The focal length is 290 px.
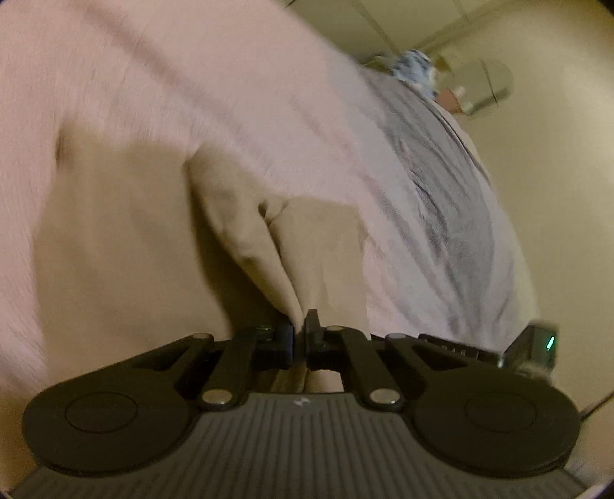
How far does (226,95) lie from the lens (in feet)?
0.776

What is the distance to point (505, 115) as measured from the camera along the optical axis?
44.28 inches

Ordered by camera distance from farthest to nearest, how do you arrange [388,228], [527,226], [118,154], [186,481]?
[527,226]
[388,228]
[118,154]
[186,481]

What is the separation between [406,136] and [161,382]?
810 millimetres

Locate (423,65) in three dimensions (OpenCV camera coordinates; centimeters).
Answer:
(64.9, -104.3, 123.2)

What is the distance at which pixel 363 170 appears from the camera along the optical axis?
428 millimetres

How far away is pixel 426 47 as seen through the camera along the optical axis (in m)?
1.410

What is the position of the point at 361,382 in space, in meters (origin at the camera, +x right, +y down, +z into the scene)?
(0.014, 0.033, 0.067)

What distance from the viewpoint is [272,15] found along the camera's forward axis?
432 millimetres

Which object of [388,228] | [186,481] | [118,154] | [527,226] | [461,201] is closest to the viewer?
[186,481]

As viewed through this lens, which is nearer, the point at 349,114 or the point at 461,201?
the point at 349,114

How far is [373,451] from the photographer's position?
0.045m

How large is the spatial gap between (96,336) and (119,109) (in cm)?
14.5

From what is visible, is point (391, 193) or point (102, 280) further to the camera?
point (391, 193)

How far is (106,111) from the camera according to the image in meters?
0.137

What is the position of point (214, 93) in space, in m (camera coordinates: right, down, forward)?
(-0.083, -0.148, 0.224)

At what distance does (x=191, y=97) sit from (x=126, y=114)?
6.8 cm

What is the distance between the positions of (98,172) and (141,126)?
5.2cm

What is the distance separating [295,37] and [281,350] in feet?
2.006

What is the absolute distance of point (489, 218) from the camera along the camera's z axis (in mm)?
759

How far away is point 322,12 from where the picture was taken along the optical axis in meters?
1.156

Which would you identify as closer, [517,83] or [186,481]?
[186,481]

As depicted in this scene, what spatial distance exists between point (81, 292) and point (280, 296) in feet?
0.333
